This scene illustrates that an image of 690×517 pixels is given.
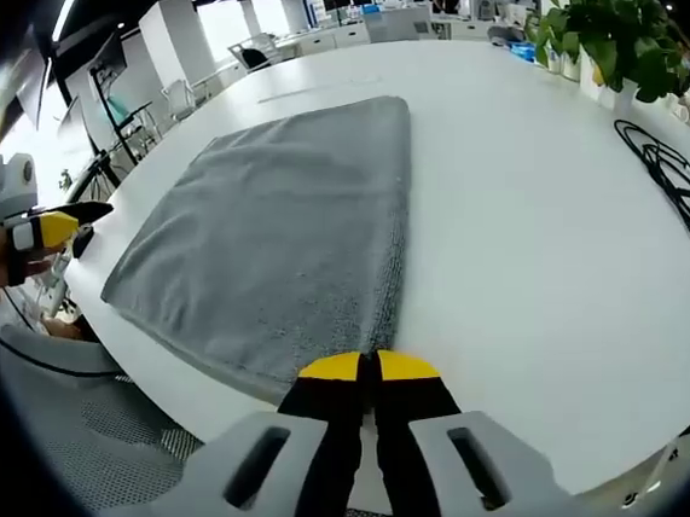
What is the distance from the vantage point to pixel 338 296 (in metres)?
0.16

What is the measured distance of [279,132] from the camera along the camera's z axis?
1.036 feet

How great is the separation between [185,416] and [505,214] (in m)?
0.29

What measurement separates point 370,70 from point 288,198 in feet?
1.50

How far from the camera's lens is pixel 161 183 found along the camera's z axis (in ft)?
1.26

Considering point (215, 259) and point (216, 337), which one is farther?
point (215, 259)

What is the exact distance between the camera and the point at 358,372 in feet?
0.30

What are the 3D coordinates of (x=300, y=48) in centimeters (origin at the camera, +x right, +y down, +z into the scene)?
(-60.3, -252.7, 230.1)

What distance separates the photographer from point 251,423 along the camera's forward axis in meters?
0.06

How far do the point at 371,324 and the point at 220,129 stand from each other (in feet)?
1.74

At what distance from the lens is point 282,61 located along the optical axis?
7.956 ft

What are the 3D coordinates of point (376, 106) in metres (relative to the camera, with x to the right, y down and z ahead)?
(0.039, -0.199, 0.292)

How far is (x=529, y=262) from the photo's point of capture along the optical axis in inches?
5.53

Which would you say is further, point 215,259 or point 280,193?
point 280,193

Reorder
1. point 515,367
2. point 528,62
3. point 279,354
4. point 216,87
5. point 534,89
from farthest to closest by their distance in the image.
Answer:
point 216,87 → point 528,62 → point 534,89 → point 279,354 → point 515,367

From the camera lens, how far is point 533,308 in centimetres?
12.3

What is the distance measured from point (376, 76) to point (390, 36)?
217.8cm

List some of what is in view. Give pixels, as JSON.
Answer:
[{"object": "coiled black cable", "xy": [677, 186]}]
